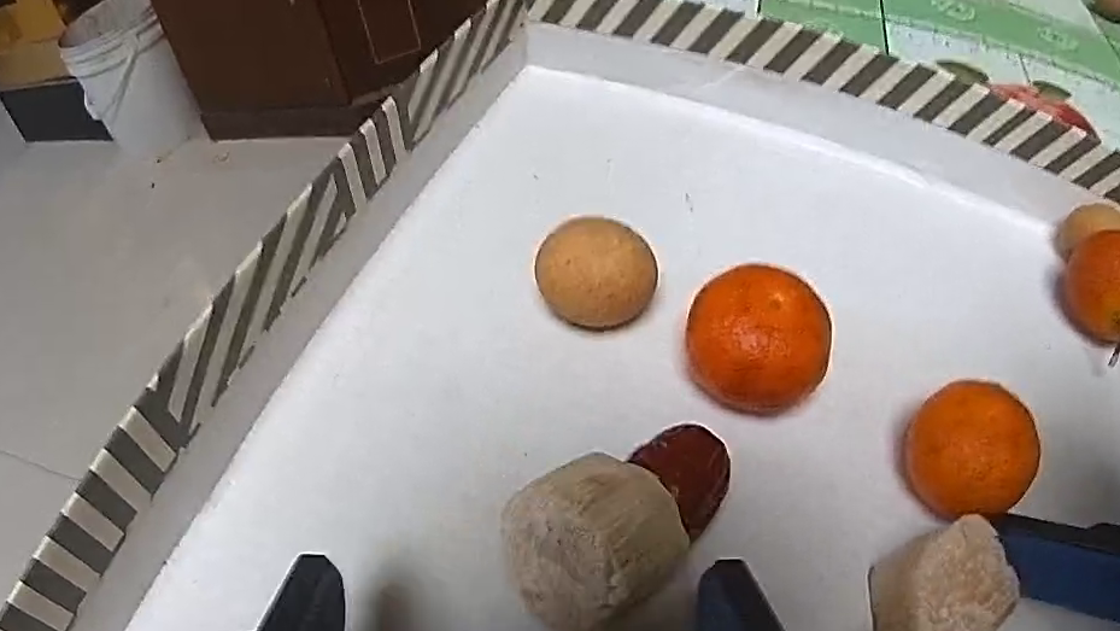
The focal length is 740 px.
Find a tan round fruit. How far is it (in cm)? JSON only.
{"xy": [597, 270], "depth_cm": 16.1}
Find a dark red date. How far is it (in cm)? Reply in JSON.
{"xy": [691, 461], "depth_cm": 14.0}
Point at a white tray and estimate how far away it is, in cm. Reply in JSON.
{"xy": [769, 39], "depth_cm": 20.0}
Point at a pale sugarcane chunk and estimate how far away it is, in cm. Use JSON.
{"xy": [594, 558], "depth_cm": 11.8}
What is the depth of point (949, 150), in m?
0.195
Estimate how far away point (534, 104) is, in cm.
22.9
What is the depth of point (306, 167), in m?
1.480
